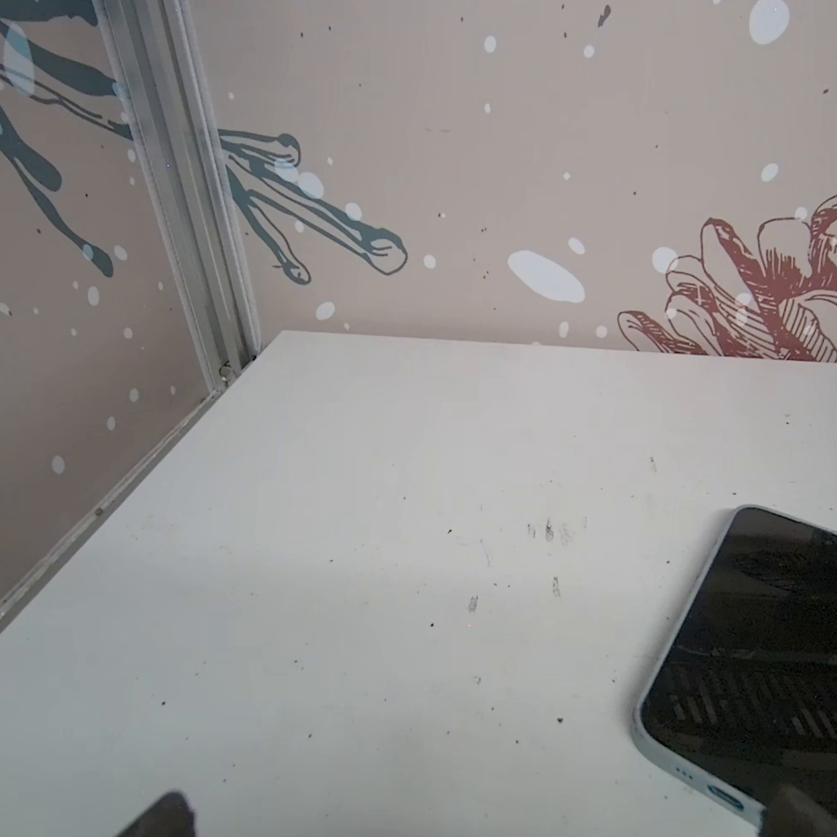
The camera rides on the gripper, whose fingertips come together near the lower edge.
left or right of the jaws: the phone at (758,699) Looks like right.
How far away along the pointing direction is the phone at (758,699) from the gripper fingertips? The phone at (758,699): 0.094 m.
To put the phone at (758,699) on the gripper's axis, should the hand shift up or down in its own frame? Shift down.
